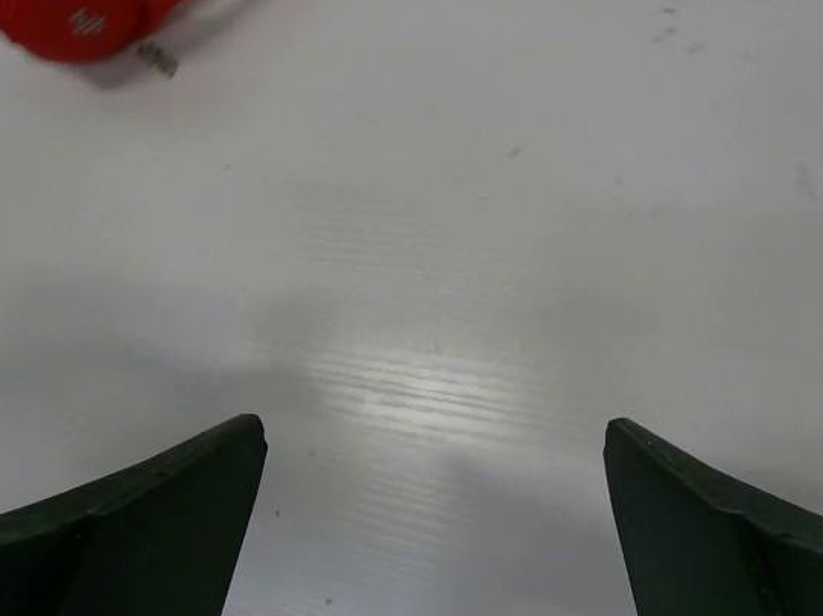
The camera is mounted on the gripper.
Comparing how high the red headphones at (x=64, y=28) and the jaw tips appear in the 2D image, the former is higher.
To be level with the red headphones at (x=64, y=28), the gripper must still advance 22 cm.
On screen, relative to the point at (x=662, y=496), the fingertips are higher.
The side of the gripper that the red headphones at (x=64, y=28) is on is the left.
